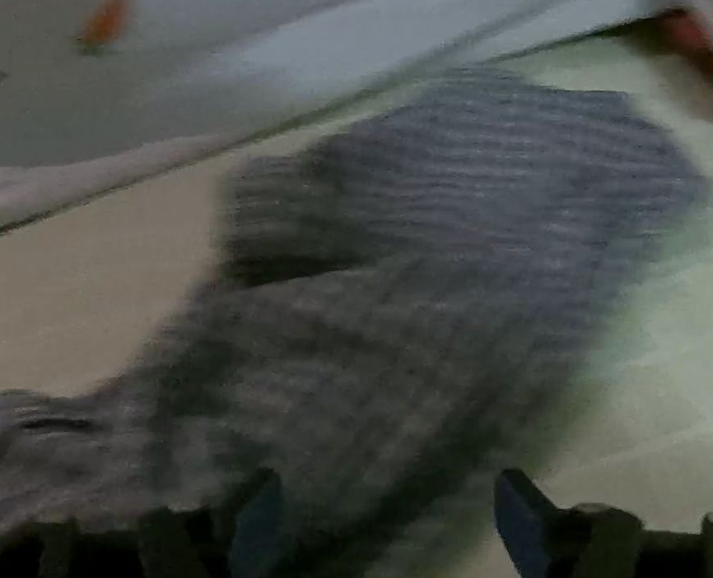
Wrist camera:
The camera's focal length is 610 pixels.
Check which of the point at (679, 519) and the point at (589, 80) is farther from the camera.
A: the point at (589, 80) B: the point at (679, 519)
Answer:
A
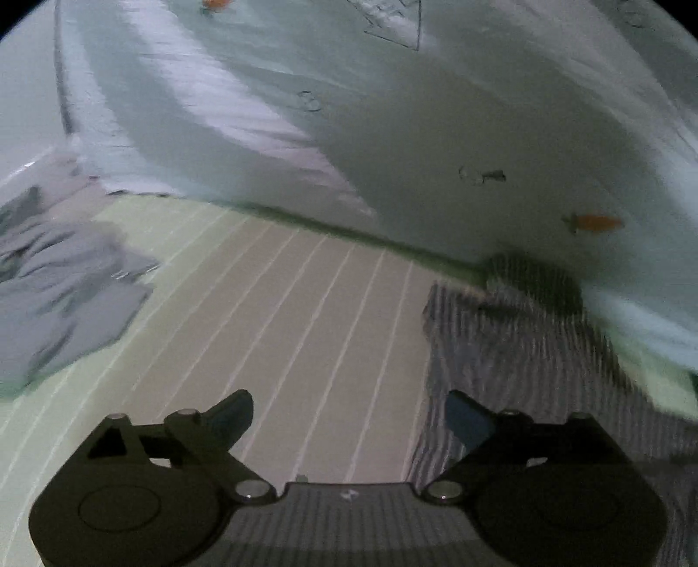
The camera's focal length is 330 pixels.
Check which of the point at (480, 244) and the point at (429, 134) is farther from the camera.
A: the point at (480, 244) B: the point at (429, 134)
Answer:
A
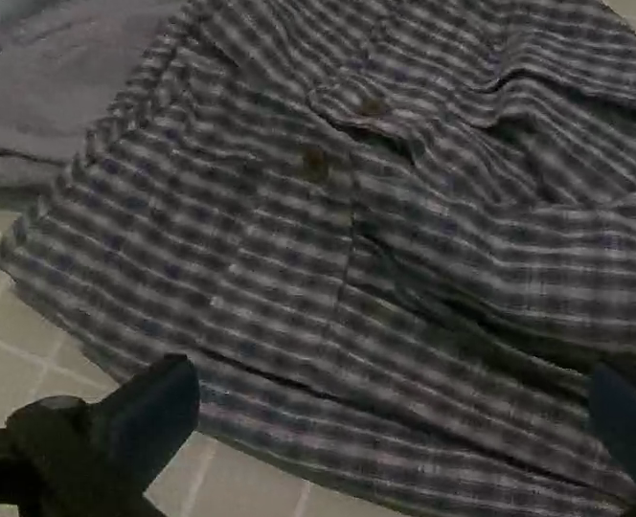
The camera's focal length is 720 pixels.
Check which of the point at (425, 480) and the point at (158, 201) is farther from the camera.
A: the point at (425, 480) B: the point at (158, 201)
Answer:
B
